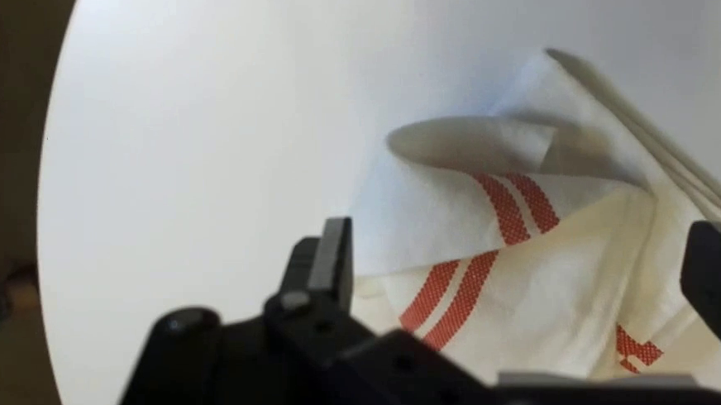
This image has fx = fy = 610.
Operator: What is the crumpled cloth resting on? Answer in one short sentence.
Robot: The cloth is resting on a white table.
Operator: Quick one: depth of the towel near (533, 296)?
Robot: It's 25.2 cm away.
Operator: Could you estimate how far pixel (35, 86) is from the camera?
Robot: 128.0 cm from the camera.
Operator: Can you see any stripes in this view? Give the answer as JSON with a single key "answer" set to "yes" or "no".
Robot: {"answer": "yes"}
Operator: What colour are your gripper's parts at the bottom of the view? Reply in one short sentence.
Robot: They are mostly black.
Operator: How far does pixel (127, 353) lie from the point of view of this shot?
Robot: Pixel (127, 353) sits about 39.0 cm away.
